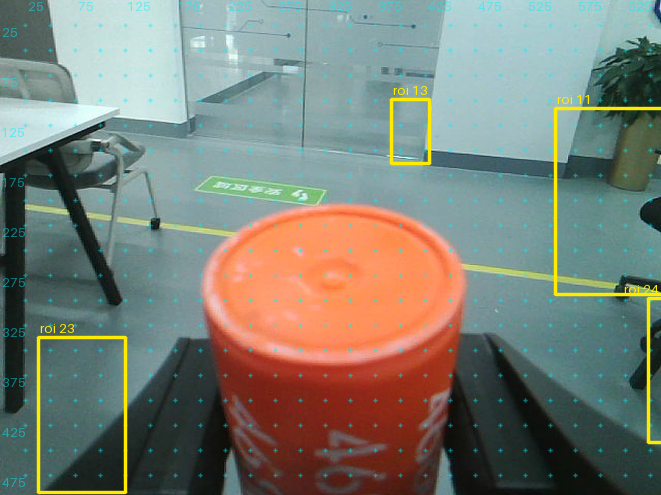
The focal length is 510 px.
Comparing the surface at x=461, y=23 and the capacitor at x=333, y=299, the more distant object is the surface at x=461, y=23.
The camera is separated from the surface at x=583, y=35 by three hundred fifteen centimetres.
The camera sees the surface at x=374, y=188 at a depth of three hundred eighteen centimetres.
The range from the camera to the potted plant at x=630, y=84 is three hundred twelve centimetres.
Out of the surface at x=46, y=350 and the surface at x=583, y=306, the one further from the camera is the surface at x=583, y=306.
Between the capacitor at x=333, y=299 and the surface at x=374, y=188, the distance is three hundred thirteen centimetres.
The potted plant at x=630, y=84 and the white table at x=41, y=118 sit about three hundred fifteen centimetres from each other.
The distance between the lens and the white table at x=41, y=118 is one hundred fifty-two centimetres.
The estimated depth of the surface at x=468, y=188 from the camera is three hundred twenty-seven centimetres.
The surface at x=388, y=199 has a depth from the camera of three hundred two centimetres.
